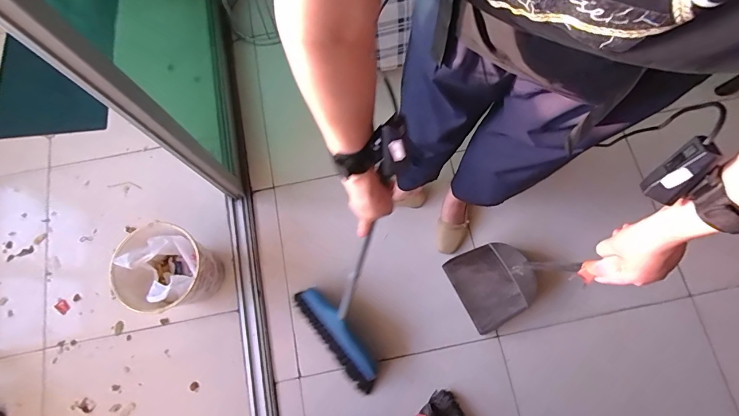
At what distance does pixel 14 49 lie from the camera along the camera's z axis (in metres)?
1.62

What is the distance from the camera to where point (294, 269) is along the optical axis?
4.111 ft

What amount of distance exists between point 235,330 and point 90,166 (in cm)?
82.6

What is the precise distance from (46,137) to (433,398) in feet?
5.39

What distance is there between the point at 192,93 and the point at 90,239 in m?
0.65

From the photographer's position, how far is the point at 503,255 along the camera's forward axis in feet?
3.81

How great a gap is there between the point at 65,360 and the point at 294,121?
1.06 m

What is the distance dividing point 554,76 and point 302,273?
0.99 meters

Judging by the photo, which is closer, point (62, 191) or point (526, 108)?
point (526, 108)

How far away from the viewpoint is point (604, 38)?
24.2 cm

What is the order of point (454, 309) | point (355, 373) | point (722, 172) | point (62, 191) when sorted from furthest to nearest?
point (62, 191)
point (454, 309)
point (355, 373)
point (722, 172)

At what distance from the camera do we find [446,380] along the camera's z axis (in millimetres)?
1142

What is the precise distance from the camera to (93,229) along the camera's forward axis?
1.31m

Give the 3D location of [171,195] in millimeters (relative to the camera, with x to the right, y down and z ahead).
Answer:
(-735, -46, 1424)

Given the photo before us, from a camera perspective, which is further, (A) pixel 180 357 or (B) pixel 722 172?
(A) pixel 180 357

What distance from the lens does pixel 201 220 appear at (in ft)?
4.87

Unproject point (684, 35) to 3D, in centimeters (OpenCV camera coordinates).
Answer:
(18.3, -10.0, 22.3)

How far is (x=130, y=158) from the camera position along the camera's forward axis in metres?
1.40

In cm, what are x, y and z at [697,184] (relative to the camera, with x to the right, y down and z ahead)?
(32.8, -2.4, 38.3)

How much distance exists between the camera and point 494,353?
116.7 cm

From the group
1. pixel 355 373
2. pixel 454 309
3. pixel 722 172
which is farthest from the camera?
pixel 454 309

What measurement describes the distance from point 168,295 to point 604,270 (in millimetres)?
965
